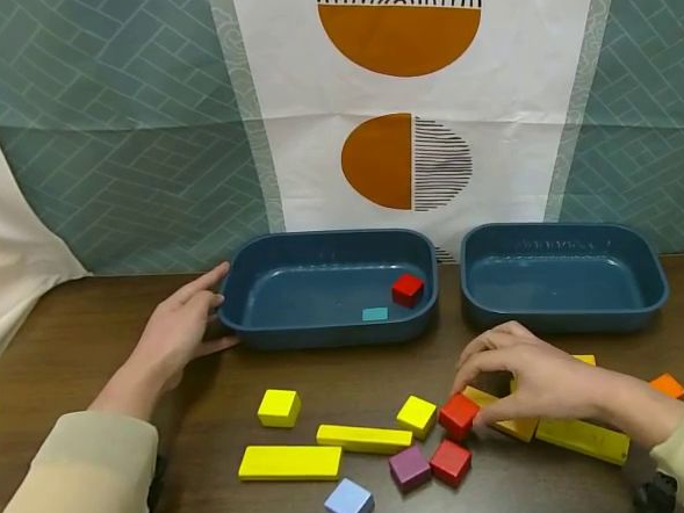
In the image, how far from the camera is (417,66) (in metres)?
0.549

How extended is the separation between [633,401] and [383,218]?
39.0cm

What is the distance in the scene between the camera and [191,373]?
2.190 ft

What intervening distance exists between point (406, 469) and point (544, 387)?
0.152m

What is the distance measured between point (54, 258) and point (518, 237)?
1.839 ft

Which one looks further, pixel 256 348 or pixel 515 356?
pixel 256 348

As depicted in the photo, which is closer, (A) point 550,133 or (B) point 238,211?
(A) point 550,133

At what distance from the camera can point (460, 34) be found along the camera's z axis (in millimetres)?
516

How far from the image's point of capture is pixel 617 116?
552mm

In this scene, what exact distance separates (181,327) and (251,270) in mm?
190

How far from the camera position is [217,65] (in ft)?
1.808

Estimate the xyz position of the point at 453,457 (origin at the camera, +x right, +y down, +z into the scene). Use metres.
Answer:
(0.104, 0.208, 0.515)

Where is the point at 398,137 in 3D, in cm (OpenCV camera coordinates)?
(6.3, -15.0, 61.7)

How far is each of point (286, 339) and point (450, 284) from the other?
0.215m

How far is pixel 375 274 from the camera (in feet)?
2.410

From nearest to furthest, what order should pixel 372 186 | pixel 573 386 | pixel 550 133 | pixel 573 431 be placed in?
1. pixel 573 386
2. pixel 573 431
3. pixel 550 133
4. pixel 372 186

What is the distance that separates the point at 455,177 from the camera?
25.47 inches

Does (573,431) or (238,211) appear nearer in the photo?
(573,431)

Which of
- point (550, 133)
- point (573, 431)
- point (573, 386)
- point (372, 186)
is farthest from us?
point (372, 186)

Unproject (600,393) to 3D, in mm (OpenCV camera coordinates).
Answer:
(215, 131, 434)

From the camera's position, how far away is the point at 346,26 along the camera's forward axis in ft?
1.733

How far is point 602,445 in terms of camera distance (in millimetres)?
506

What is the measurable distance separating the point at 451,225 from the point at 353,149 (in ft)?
0.547
